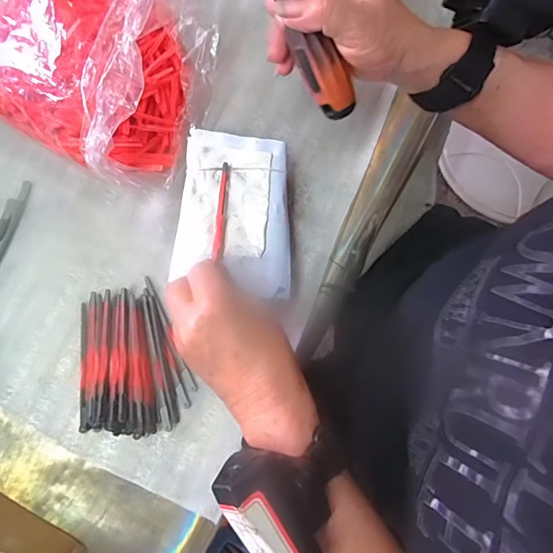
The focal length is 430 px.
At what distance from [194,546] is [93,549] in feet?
0.259

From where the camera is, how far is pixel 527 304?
0.229 m

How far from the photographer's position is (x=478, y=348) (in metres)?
0.243

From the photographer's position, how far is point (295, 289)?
37.7cm

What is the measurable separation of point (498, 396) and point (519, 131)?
0.199 m

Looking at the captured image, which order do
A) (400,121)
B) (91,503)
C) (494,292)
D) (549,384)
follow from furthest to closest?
(400,121), (91,503), (494,292), (549,384)

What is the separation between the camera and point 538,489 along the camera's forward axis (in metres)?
0.192

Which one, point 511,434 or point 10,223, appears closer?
point 511,434

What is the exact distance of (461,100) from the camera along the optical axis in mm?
313

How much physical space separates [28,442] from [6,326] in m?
0.096

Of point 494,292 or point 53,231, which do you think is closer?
point 494,292

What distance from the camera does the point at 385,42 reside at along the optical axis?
27.5cm

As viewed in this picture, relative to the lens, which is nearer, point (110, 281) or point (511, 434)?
point (511, 434)

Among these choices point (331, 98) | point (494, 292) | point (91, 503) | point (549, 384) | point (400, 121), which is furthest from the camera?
point (400, 121)

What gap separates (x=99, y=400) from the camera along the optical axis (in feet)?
1.091

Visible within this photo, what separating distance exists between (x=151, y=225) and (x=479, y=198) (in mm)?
785

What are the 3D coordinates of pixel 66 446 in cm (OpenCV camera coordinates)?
(-17.2, 13.5, 34.2)

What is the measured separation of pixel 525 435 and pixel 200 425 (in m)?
0.230

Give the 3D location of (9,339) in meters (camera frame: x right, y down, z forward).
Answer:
(-0.227, 0.052, 0.347)

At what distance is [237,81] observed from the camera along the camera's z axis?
1.303ft

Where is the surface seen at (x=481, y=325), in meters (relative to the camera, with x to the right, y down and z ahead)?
(0.108, 0.025, 0.248)

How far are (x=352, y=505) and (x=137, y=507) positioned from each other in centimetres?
17.8

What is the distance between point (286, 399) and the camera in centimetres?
26.5
